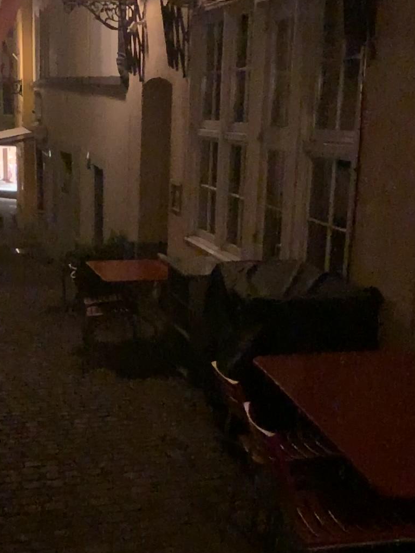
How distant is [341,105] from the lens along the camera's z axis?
16.4 ft

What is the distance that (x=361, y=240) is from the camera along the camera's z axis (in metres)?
4.85

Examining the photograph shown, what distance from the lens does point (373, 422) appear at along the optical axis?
3090mm

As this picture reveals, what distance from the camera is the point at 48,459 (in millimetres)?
4743

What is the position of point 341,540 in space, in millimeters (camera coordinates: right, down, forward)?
(419, 829, 2725)

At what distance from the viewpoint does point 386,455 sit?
2.82 m

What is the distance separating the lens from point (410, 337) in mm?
4324

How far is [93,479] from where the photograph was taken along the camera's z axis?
4453 millimetres

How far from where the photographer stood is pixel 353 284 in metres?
4.92

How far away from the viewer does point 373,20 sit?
4.58 m
